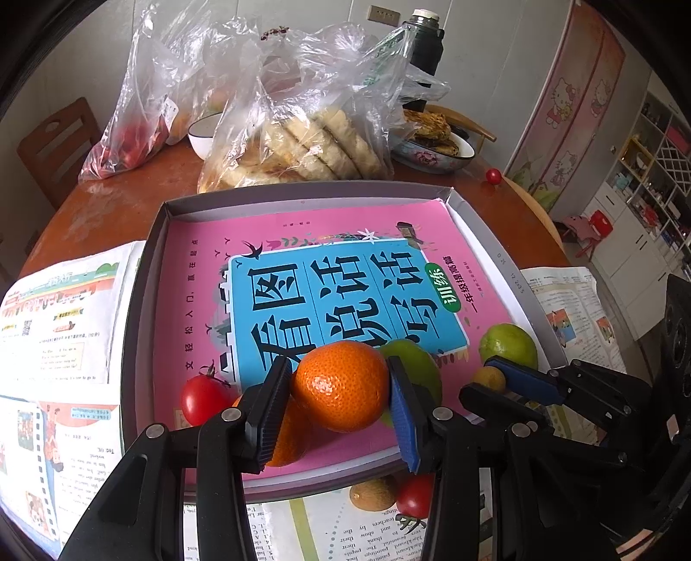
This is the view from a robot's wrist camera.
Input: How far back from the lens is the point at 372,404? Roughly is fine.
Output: Approx. 0.10 m.
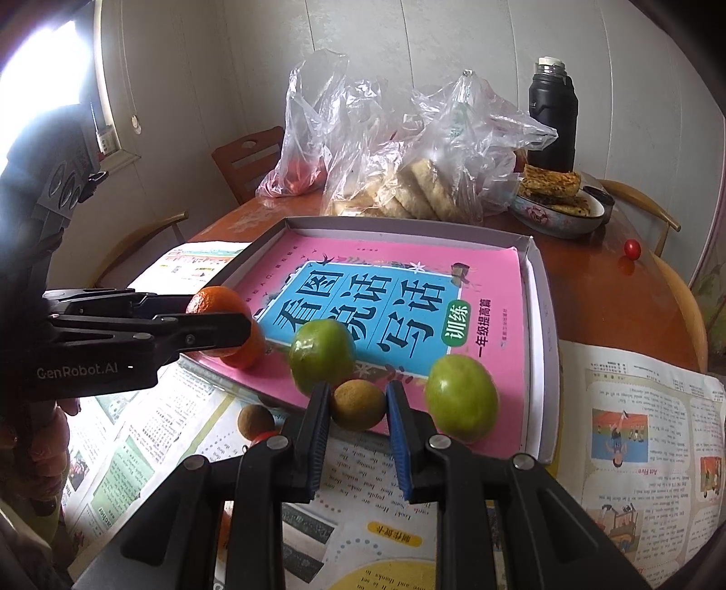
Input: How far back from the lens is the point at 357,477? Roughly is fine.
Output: Approx. 0.15 m.
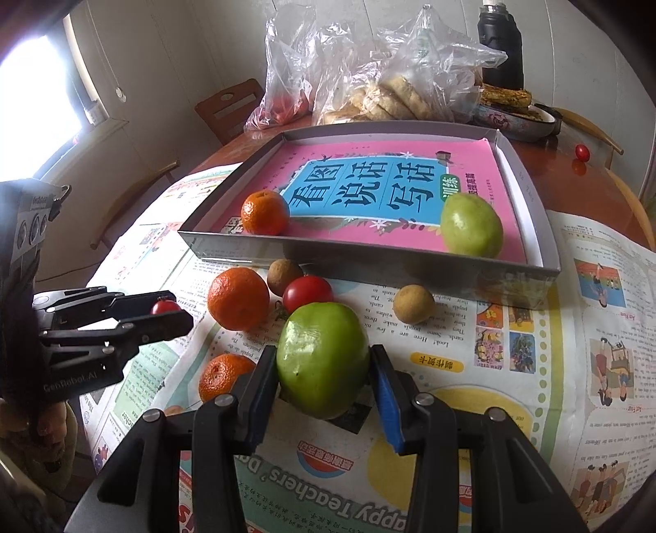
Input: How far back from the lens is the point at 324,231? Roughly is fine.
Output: Approx. 0.20 m.
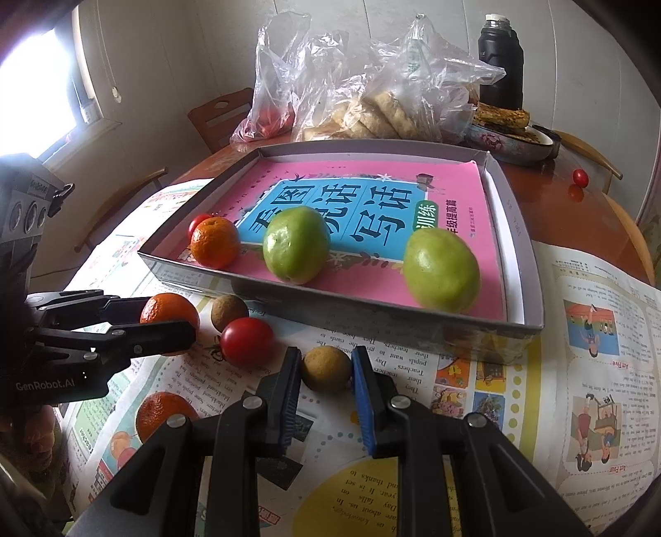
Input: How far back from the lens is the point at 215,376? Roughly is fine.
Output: Approx. 0.14 m.
